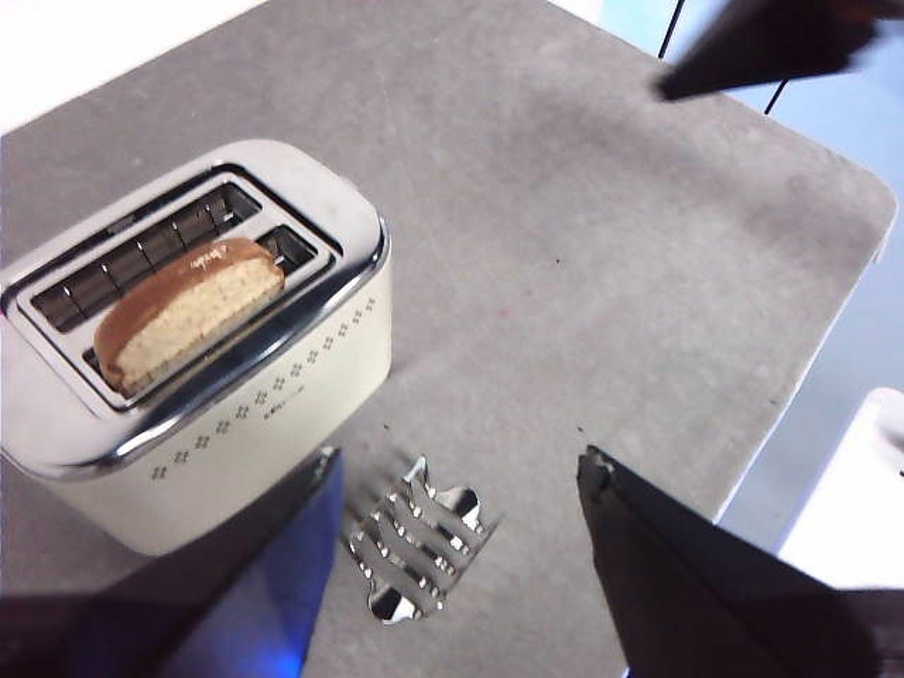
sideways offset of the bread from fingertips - Left 142mm.
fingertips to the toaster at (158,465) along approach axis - 192mm.
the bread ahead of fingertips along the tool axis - 194mm.
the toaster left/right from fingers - Left 166mm.
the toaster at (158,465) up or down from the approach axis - Down.
